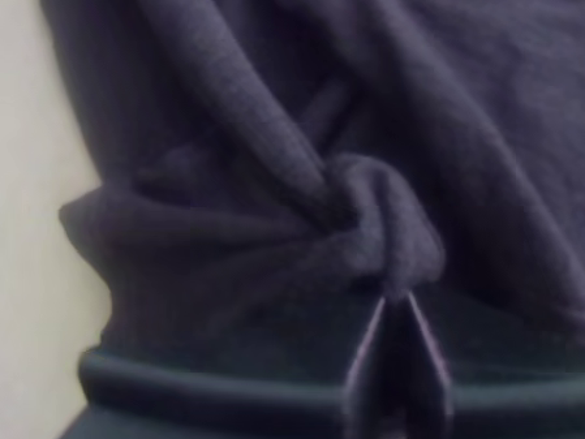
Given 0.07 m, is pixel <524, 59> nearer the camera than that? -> No.
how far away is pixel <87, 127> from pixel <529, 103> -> 0.200 m.
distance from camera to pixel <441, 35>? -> 0.141 m.
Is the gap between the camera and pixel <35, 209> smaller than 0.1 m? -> No.
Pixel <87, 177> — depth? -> 0.210 m.
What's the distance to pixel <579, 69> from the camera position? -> 0.129 m.
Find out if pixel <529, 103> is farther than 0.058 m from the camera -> Yes.
